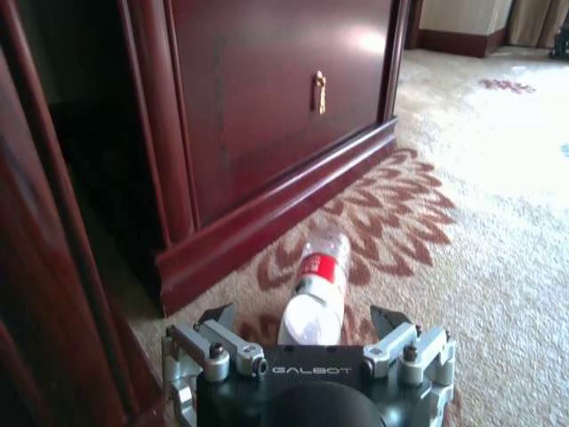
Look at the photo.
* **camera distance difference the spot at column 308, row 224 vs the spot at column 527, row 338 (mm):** 169
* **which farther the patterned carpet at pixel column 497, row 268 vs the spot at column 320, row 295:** patterned carpet at pixel column 497, row 268
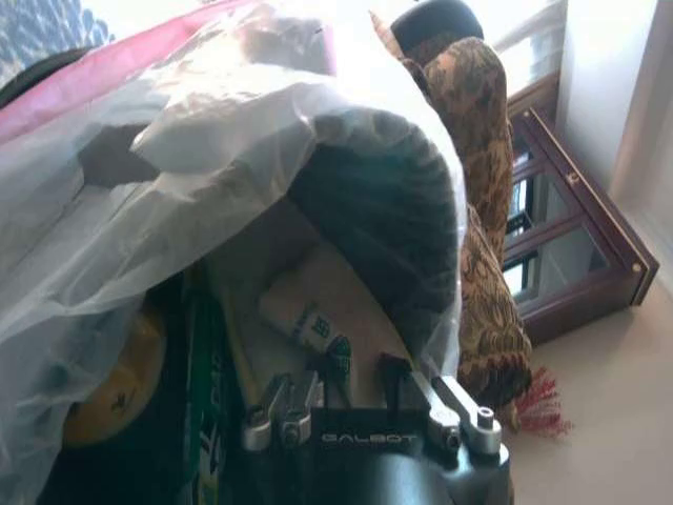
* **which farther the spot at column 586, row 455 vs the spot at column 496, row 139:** spot at column 586, row 455
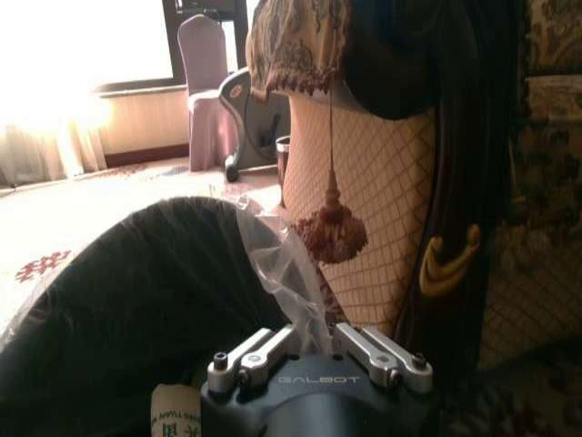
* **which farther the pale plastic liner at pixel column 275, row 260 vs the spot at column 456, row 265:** spot at column 456, row 265
